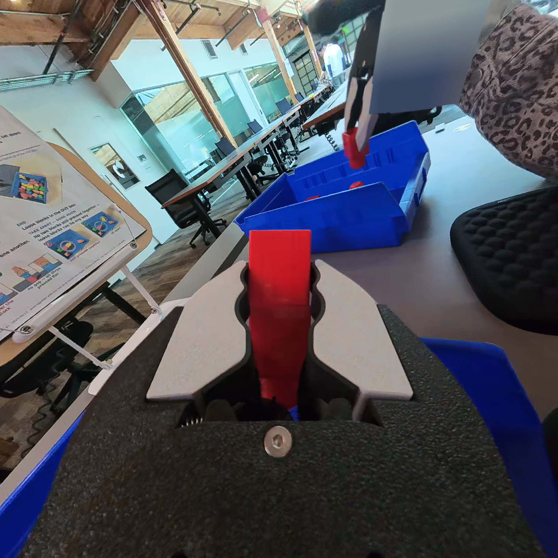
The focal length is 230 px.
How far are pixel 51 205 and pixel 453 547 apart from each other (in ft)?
1.785

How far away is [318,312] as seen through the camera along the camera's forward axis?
10.0cm

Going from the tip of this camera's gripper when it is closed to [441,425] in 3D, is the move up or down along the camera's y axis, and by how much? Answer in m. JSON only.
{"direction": "down", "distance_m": 0.044}

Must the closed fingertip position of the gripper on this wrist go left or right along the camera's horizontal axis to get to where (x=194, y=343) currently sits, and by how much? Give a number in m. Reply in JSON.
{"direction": "left", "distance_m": 0.028}

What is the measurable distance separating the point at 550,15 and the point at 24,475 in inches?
33.12

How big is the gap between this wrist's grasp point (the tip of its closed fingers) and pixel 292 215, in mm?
241

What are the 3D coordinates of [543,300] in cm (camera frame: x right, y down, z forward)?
(20.0, 1.6, 17.7)

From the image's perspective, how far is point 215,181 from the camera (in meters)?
2.437

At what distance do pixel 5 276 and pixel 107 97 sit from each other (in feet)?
20.534

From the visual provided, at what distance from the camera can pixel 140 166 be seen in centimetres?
492.6

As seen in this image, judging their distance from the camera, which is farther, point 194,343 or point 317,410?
point 317,410

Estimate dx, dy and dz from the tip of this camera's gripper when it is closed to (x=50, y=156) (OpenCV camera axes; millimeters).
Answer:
(-387, -199, 252)

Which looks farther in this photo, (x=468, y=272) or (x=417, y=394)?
(x=468, y=272)

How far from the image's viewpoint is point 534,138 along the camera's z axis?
0.790 feet

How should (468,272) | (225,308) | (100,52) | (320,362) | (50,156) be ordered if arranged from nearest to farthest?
(320,362)
(225,308)
(468,272)
(50,156)
(100,52)

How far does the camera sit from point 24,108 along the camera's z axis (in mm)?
3512

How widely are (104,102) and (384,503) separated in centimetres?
656.9

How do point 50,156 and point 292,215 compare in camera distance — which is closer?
point 292,215

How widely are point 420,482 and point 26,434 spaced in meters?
2.927

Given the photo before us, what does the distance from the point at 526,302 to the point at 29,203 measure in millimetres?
615

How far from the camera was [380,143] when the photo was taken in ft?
1.368

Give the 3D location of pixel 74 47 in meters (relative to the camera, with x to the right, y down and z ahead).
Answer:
(-3.524, -3.989, 4.030)

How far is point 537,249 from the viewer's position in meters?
0.206

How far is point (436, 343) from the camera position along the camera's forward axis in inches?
4.27

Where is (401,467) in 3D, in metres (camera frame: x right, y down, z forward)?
(0.024, 0.037, 0.046)

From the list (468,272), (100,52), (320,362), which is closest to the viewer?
(320,362)

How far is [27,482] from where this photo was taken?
0.569ft
